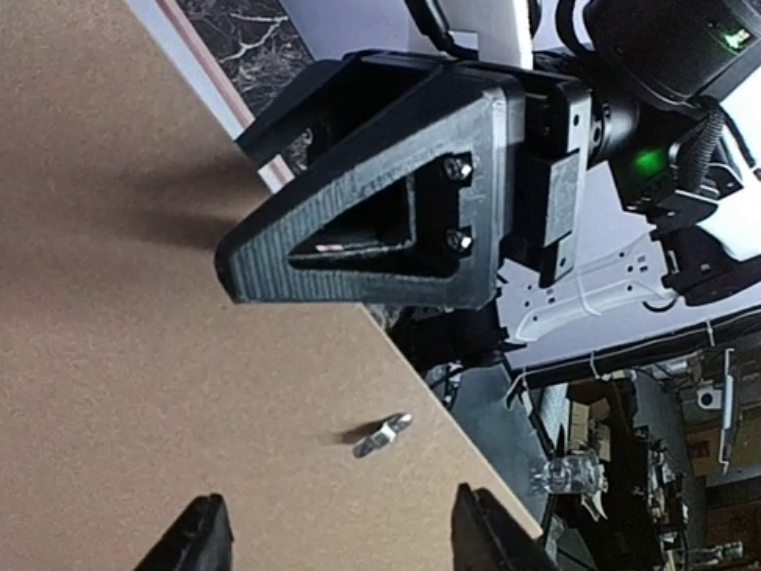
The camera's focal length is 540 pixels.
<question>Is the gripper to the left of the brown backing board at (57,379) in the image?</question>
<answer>No.</answer>
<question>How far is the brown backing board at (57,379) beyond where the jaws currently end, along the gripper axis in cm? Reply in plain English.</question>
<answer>The forward offset of the brown backing board at (57,379) from the gripper's fingertips along the gripper's pointing direction is 6.0 centimeters.</answer>
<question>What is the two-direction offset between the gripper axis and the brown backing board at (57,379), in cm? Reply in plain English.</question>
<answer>To line the gripper up with the brown backing board at (57,379) in its own frame, it should move 9.2 centimeters to the left and 2.0 centimeters down.</answer>
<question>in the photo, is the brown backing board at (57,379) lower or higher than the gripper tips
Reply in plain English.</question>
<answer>The brown backing board at (57,379) is higher in the photo.</answer>
